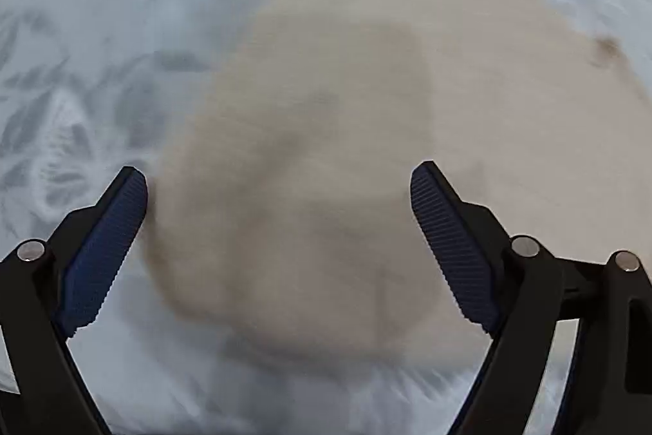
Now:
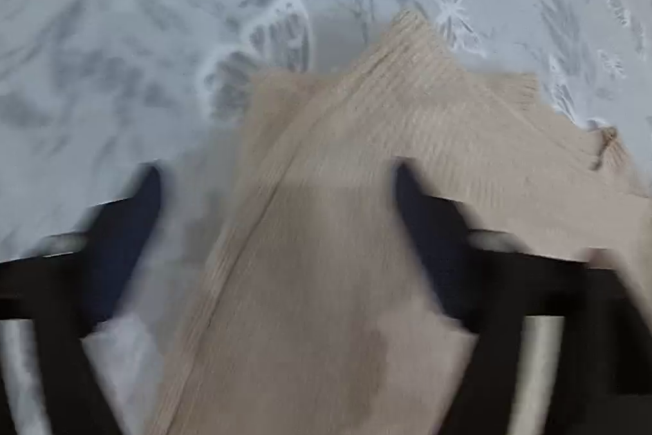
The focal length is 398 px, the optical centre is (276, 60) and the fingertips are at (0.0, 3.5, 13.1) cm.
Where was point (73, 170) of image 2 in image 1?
[125, 8]
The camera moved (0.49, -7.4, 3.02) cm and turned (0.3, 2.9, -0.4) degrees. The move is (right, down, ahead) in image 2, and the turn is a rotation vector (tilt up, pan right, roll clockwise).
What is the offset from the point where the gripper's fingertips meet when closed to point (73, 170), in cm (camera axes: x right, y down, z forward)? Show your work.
Same point in image 1: (125, 8)
Lens distortion: too large to triangulate
Depth by eye ≈ 15.4 cm
Right of the camera ≈ -8.9 cm
Down from the camera ≈ 4.8 cm
Offset = (right, down, depth) - fingertips = (-8.9, 4.8, 15.4) - (0.0, 3.5, 13.1) = (-8.9, 1.3, 2.3) cm
Between the fingers? no
